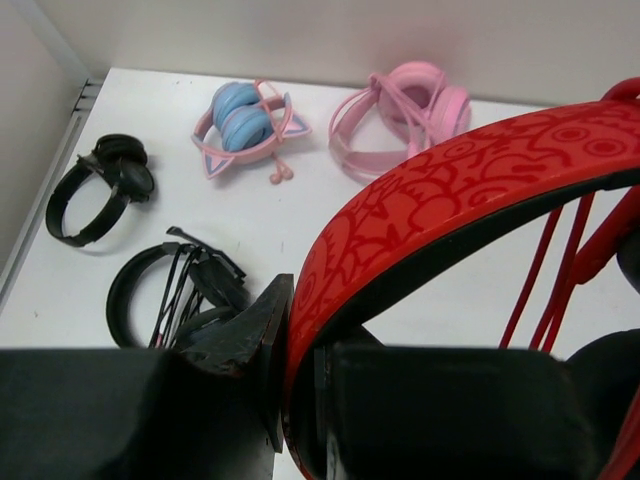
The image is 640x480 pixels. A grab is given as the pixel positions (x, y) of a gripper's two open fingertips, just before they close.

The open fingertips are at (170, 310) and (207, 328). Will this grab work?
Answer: No

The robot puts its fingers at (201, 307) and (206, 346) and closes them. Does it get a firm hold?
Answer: Yes

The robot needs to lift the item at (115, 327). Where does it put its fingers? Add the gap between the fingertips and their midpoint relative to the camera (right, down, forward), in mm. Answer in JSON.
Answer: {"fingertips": [[189, 313], [223, 335]], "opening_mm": 53, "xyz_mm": [-140, 100, 484]}

